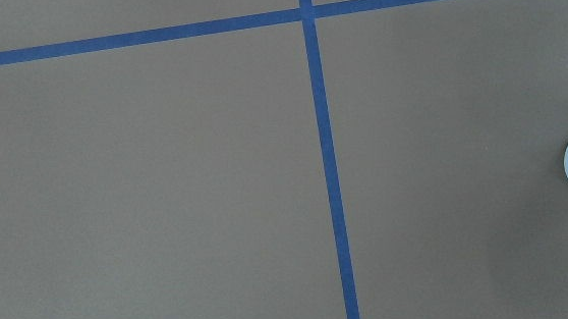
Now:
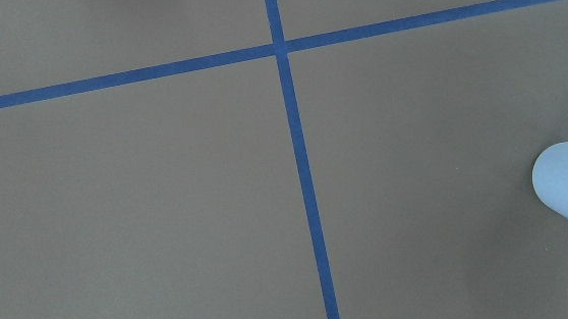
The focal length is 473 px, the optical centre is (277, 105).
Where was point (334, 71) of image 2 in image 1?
[363, 40]
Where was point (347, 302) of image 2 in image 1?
[365, 281]
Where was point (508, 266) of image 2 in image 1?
[533, 251]
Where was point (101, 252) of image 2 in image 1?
[110, 219]
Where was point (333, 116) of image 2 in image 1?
[359, 88]
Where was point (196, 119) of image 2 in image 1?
[216, 85]
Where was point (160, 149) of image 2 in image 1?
[176, 114]
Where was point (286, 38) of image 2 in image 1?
[314, 3]
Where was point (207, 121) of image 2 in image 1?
[226, 87]
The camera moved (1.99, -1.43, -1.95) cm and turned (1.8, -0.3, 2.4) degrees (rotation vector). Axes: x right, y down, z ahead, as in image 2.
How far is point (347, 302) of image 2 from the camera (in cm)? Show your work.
Same point in image 1: (365, 281)
Lens distortion: small
With the camera's turn undone = (365, 281) rotated by (-1.8, 0.3, -2.4) degrees = (376, 294)
Disparity in x = 376 - 347 = 29 px
Pixels from centre = 376 - 277 = 99 px
Depth = (focal length * move right - pixels from centre * move ahead) / disparity = (473 * 1.99 - 99 * (-1.95)) / 29 = (941.27 - (-193.05)) / 29 = 1134.32 / 29 = 39.1 cm
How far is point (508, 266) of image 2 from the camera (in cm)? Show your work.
Same point in image 1: (533, 251)
Lens distortion: small
With the camera's turn undone = (533, 251) rotated by (-1.8, 0.3, -2.4) degrees = (545, 257)
Disparity in x = 545 - 508 = 37 px
Pixels from centre = 545 - 277 = 268 px
Depth = (focal length * move right - pixels from centre * move ahead) / disparity = (473 * 1.99 - 268 * (-1.95)) / 37 = (941.27 - (-522.6)) / 37 = 1463.87 / 37 = 39.6 cm
